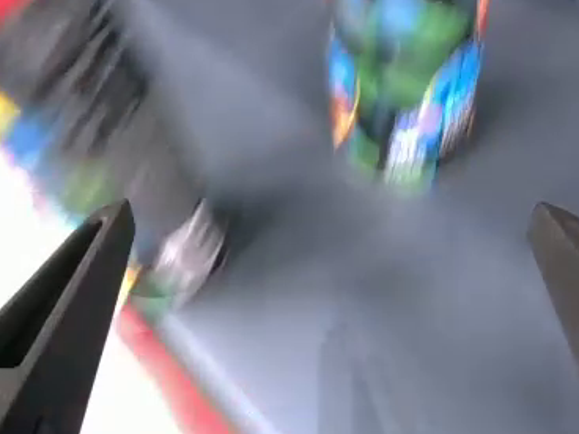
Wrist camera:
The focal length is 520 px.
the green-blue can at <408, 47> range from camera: 181 mm
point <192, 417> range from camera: 204 mm
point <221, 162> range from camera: 276 mm
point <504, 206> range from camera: 233 mm
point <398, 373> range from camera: 197 mm
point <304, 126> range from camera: 282 mm
